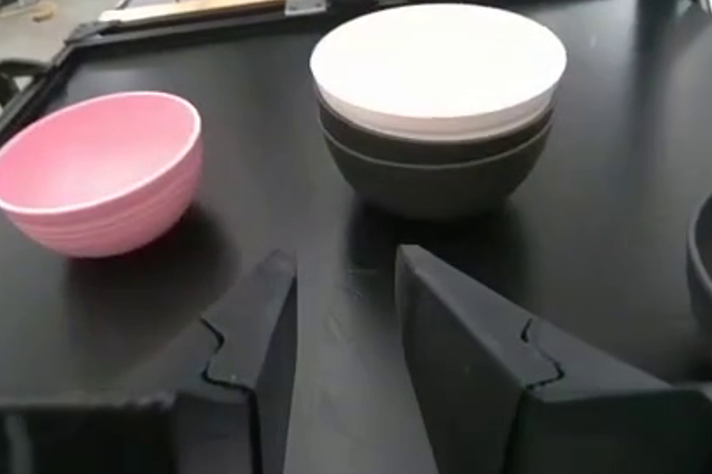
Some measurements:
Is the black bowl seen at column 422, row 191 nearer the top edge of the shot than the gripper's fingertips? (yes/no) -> yes
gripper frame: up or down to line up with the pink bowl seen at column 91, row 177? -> down
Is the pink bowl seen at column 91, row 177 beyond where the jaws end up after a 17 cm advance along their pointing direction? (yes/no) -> yes
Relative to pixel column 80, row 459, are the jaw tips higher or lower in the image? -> higher
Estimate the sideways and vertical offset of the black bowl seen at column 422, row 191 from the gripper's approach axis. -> right 6.3 cm; down 6.7 cm
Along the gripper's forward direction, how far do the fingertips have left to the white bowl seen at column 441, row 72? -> 27.3 cm
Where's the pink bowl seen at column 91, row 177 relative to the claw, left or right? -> left
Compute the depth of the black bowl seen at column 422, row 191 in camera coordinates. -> 33.5 cm
